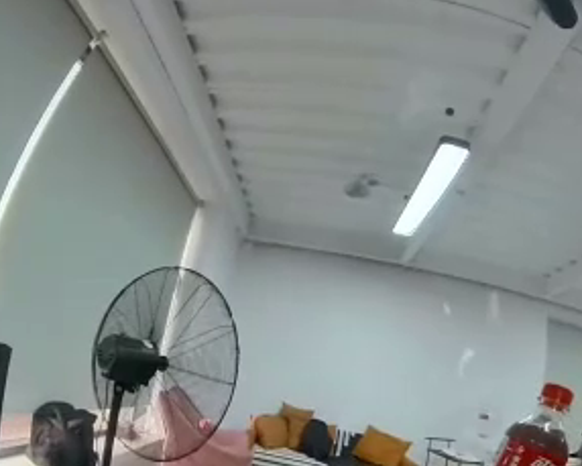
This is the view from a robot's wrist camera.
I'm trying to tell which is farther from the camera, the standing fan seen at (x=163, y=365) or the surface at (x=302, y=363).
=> The surface at (x=302, y=363).
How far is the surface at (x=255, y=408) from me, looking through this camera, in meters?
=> 2.920 m.
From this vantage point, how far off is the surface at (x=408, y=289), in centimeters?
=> 362.2 cm.
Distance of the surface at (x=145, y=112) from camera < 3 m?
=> Yes.
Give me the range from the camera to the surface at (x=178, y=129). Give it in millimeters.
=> 2236 mm.
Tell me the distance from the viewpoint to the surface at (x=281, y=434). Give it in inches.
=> 103.4 in.
